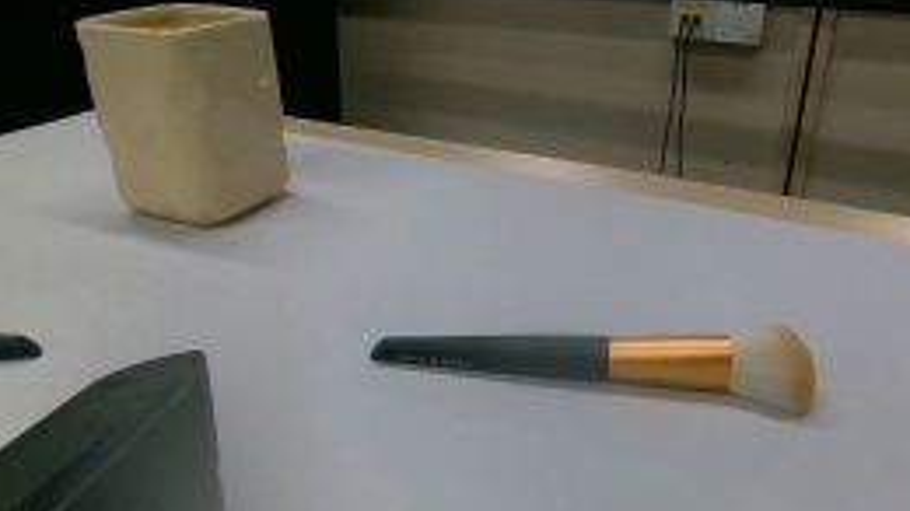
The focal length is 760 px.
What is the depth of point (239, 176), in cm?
43.7
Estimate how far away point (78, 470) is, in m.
0.065
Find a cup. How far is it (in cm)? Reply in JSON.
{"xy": [190, 106], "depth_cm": 39.8}
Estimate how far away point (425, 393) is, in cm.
29.5
